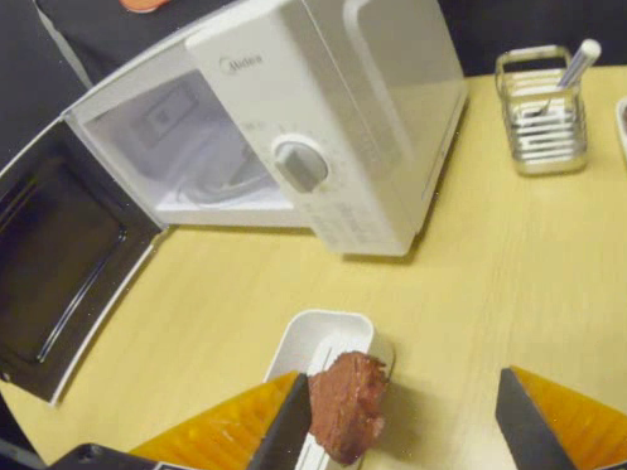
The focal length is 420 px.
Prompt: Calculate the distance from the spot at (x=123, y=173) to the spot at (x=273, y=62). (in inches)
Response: 15.5 in

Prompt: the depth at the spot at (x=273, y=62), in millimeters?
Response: 219 mm

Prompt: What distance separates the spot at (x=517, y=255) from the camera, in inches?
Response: 11.9 in

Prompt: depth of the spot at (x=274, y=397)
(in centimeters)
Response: 12.7 cm

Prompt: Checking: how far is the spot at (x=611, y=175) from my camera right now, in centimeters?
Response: 30.1 cm

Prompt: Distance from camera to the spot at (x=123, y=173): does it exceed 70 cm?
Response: nope

